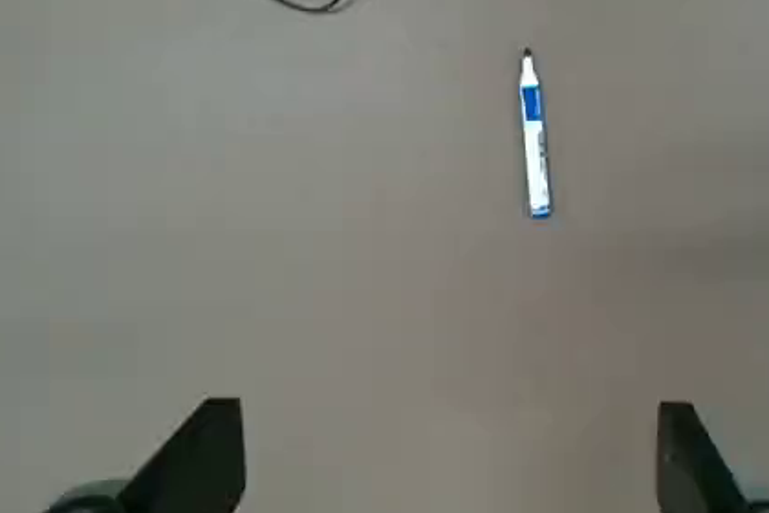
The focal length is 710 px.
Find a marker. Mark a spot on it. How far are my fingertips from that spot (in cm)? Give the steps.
Where the fingertips would meet: at (454, 413), depth ≈ 15.6 cm
Marker: at (531, 90), depth ≈ 57.0 cm
Ahead = object depth - fingertip depth = 57.0 - 15.6 = 41.4 cm
Right of the fingertips ≈ 4.0 cm
Down from the fingertips ≈ -12.4 cm
Total distance = √(ahead² + right² + down²) = √(41.4² + 4.0² + (-12.4)²) = 43.4 cm
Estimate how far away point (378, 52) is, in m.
0.584
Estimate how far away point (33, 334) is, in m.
0.631
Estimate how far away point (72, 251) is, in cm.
62.0
